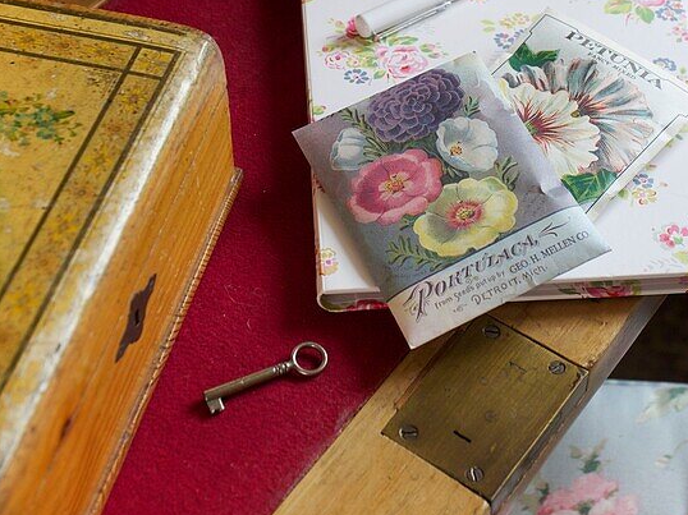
[request] The surface at (x=404, y=15) nearer to the lens than the brass hinge plate near (x=489, y=408)? Write 1 for yes and 0 for no.
[reply] 0
[request] In this picture, how far from the camera is the seed packet with pink flowers near (x=449, y=197) (inches)? Roughly is fine. Write numbers in words.
[reply] Thirty-one inches.
[request] Taking depth into account, what's the distance between the surface at (x=404, y=15) and the brass hinge plate near (x=489, y=408) (inches)? Roughly is fine. Write numbers in words.
[reply] Seven inches.
[request] Estimate the real-world distance between the surface at (x=431, y=445) and the surface at (x=563, y=124). I need it in inches. Roughly is fine. Write numbers in words.
[reply] Six inches.
[request] Can you tell how far the surface at (x=39, y=315) is from the camera (inches)? Roughly is fine. Write numbers in words.
[reply] Twenty-seven inches.
[request] what depth is the surface at (x=431, y=445) at
I need it in inches. Roughly is fine. Write numbers in words.
[reply] Twenty-nine inches.
